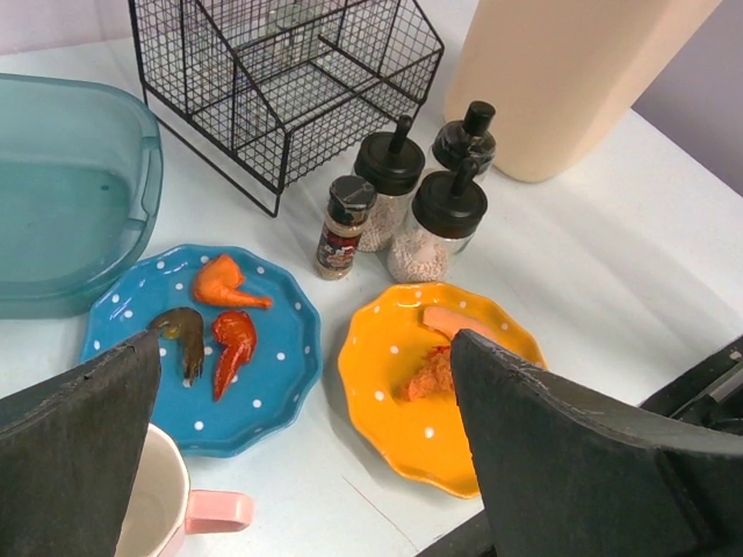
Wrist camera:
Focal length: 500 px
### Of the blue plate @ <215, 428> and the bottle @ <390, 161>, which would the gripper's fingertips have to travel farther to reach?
The bottle

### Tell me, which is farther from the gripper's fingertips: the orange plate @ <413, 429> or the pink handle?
The orange plate

